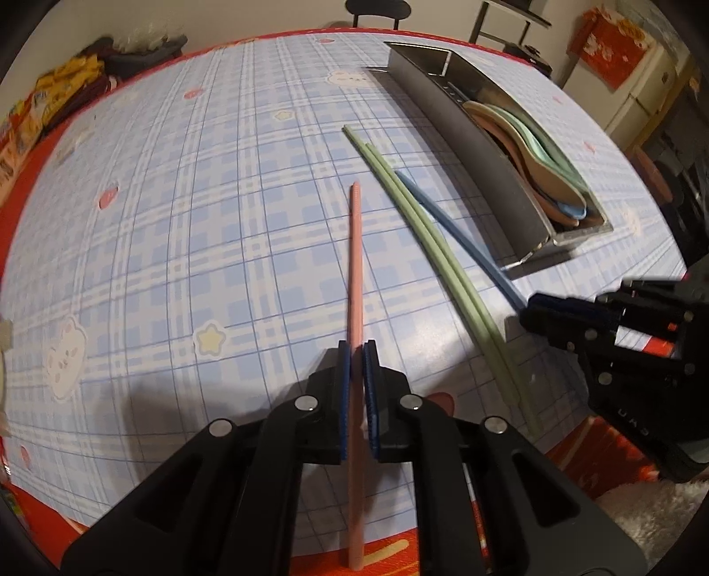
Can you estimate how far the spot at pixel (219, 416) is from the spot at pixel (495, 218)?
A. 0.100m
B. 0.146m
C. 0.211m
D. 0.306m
C

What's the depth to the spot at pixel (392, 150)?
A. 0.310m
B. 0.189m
B

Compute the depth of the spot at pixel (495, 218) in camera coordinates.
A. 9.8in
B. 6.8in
B

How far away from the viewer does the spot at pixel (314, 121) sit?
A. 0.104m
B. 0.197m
B

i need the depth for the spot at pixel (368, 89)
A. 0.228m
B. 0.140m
A

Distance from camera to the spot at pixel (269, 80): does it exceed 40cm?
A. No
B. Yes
A

